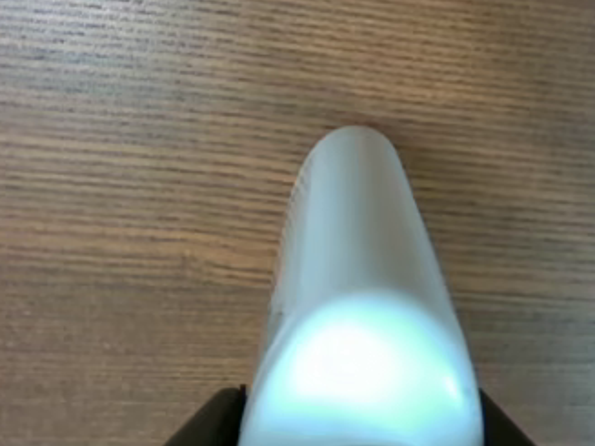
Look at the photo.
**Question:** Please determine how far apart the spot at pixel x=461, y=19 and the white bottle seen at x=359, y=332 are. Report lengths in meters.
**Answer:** Roughly 0.098 meters.

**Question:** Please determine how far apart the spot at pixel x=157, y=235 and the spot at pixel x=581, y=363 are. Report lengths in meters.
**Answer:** Roughly 0.133 meters.

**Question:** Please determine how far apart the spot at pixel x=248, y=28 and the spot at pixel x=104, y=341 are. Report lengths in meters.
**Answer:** Roughly 0.100 meters.

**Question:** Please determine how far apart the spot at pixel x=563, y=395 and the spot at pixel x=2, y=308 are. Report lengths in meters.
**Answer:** Roughly 0.171 meters.

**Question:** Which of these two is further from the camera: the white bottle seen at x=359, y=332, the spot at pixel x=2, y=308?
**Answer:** The spot at pixel x=2, y=308.

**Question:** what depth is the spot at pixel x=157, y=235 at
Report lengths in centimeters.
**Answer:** Roughly 16.7 centimeters.

